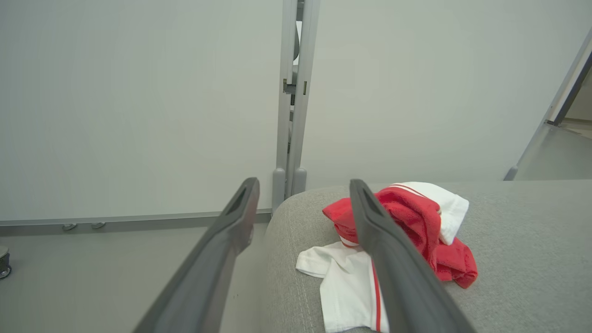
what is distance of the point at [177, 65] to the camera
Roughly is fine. 50 cm.
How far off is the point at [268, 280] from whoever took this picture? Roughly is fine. 32 cm.
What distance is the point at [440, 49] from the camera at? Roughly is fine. 59 cm.
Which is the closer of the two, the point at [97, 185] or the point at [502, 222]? The point at [502, 222].
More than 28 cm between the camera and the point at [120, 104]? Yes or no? Yes.
